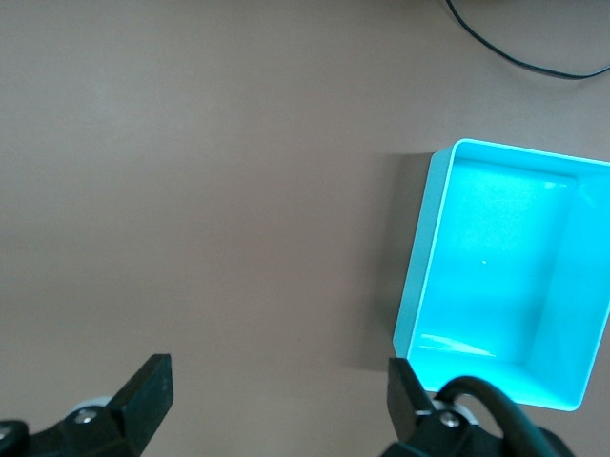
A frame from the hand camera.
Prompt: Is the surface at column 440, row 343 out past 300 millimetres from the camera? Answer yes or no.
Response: yes

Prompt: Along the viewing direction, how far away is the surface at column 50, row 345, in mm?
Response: 569 millimetres

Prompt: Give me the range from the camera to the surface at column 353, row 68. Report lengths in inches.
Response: 20 inches

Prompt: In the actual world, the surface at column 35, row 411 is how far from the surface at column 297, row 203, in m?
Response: 0.54 metres

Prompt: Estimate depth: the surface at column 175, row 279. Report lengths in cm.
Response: 55 centimetres

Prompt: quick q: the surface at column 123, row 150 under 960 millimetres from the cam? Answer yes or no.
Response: yes

